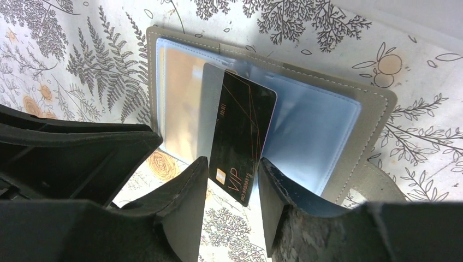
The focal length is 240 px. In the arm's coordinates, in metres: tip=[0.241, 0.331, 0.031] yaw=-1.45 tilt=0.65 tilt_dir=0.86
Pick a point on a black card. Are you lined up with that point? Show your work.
Black card: pixel (248, 99)
Going straight down, the gripper lands at: (239, 155)
Error right in the picture ≈ 0.005 m
Error up in the picture ≈ 0.039 m
Picture right, in the arm's axes = (cos(yaw), sin(yaw)) = (cos(-1.45), sin(-1.45)) = (0.121, -0.993)
Picture up, in the arm's axes = (-sin(yaw), cos(yaw)) = (0.993, 0.121)
Move = error right * picture right + error up * picture up = 0.005 * (0.121, -0.993) + 0.039 * (0.993, 0.121) = (0.039, 0.000) m
Goal = tip + move = (0.241, 0.331) + (0.039, 0.000) = (0.280, 0.331) m
Distance to move = sqrt(0.039^2 + 0.000^2) = 0.039 m
Lined up (within 0.02 m)? 0.039 >= 0.02, so no
